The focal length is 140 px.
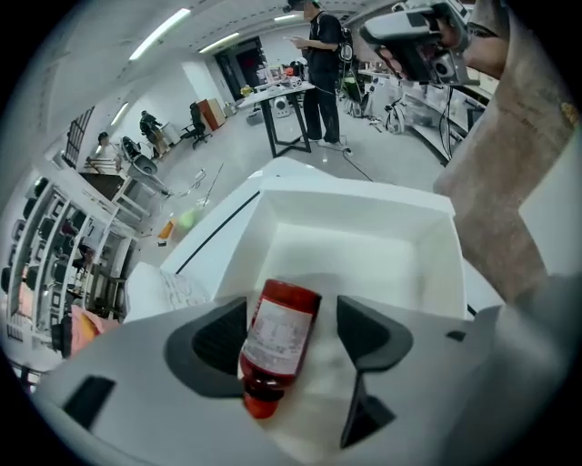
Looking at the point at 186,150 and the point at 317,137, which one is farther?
the point at 186,150

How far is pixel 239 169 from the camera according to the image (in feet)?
5.625

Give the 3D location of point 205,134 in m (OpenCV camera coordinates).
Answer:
(-2.497, -2.817, 3.093)

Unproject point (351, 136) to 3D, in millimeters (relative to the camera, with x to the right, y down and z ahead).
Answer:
(814, -1292, 1572)

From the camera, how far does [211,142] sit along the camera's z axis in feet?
8.881

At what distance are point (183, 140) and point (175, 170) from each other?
199.3cm

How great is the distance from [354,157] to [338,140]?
36.4cm

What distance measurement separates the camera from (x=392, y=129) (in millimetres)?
1457

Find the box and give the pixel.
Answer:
[364,238]

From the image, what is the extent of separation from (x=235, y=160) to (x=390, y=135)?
92.47 inches

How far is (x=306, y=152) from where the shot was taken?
156.9cm

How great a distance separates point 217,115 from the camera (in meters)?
3.168

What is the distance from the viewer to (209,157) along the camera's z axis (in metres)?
2.218

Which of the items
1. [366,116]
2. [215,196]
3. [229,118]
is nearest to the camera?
[215,196]

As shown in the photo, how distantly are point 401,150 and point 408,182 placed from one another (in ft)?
2.027

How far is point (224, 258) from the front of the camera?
0.541 ft

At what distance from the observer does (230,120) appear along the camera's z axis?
11.185 ft

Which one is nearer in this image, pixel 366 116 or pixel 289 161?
pixel 289 161
